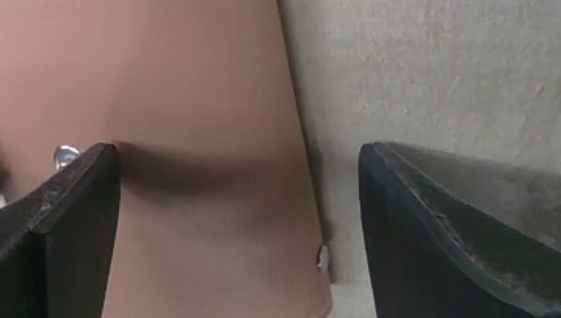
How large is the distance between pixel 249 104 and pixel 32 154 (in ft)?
0.186

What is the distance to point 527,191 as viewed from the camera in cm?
13.9

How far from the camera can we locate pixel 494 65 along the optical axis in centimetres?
12.8

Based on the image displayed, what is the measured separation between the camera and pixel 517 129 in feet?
0.435

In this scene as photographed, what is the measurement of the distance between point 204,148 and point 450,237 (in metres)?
0.068

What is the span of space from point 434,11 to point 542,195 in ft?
0.139

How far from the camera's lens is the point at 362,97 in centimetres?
14.7

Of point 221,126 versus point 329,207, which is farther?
point 329,207

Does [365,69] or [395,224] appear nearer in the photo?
[395,224]

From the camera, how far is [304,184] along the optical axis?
0.159 m

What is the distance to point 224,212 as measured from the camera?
15.6 cm

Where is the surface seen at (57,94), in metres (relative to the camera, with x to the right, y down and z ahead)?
(-0.050, -0.014, 0.150)

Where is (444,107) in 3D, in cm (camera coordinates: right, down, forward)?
(3.3, -1.1, 13.8)

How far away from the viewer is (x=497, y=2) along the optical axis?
12.2 centimetres

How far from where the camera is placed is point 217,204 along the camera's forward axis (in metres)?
0.155

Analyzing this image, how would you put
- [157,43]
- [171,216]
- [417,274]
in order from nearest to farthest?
[417,274] < [157,43] < [171,216]

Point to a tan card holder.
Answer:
[133, 46]

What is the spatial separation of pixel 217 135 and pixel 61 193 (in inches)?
1.73
